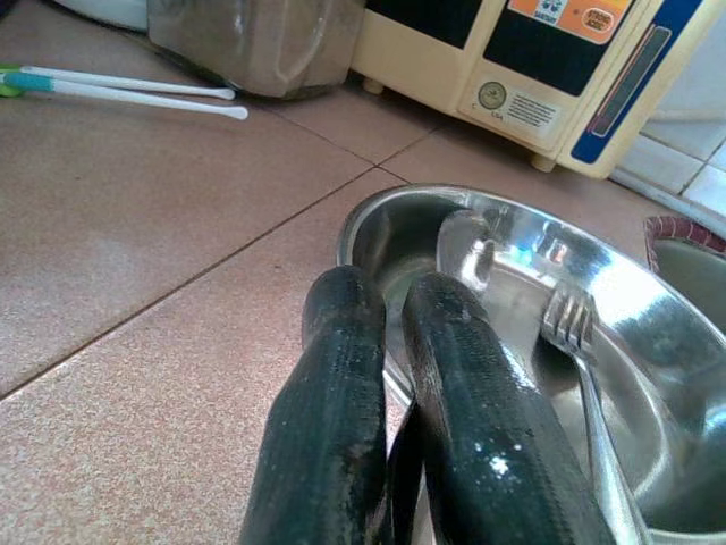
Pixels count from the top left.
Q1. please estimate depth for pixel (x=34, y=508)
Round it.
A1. 10 cm

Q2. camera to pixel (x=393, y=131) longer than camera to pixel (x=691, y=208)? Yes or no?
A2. no

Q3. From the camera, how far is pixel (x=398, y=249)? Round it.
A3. 21 cm

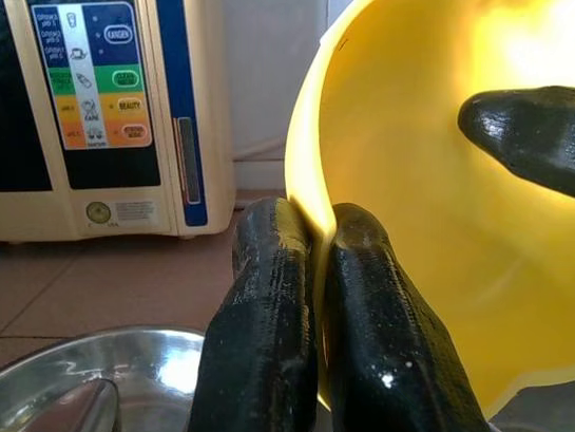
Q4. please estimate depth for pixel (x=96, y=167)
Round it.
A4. 32 cm

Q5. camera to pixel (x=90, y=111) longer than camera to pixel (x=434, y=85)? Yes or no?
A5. yes

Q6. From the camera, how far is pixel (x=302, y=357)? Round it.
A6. 6 cm

